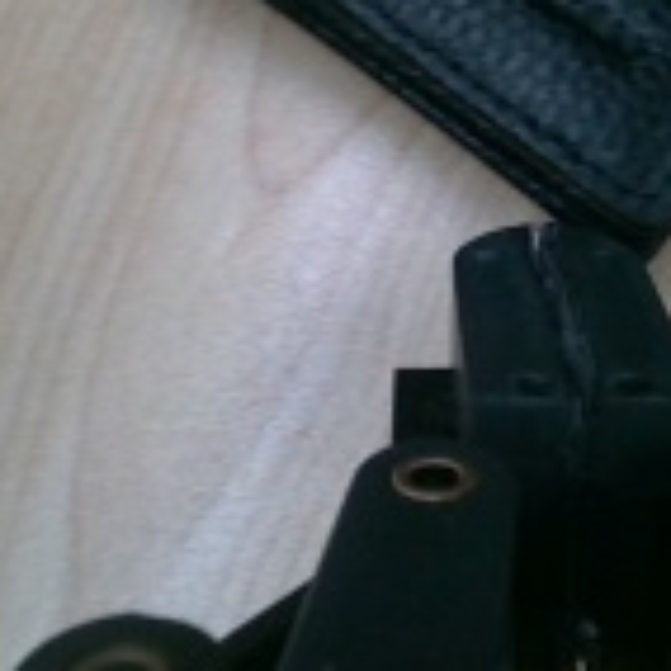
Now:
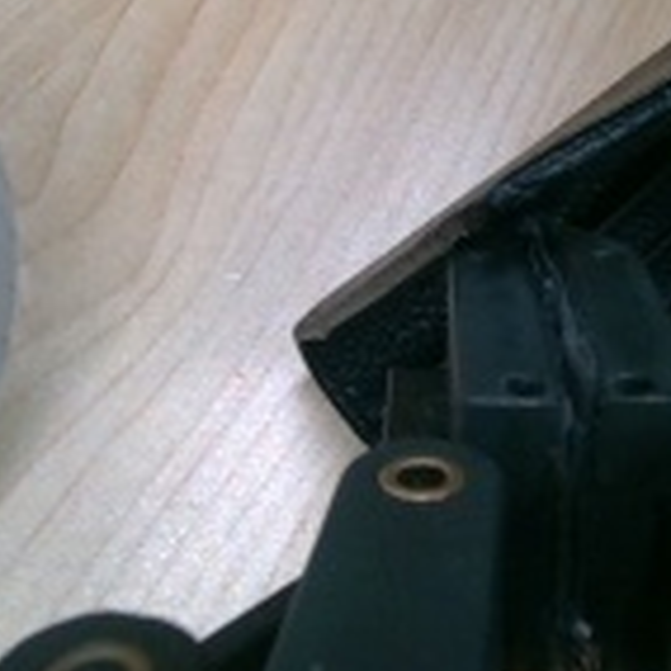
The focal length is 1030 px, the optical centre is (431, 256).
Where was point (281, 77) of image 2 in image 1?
out of view
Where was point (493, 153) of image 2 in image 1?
out of view
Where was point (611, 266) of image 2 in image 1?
on the gripper
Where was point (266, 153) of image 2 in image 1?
out of view
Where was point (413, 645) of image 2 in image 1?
on the gripper
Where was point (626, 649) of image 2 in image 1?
on the gripper
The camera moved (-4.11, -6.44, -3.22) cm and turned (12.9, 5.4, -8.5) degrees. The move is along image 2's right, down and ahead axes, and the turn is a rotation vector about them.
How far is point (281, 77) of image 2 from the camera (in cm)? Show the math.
Match in image 1: out of view, so can't triangulate
Depth ≈ 20.5 cm
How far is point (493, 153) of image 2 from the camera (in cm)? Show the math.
Match in image 1: out of view, so can't triangulate
Depth ≈ 20.3 cm
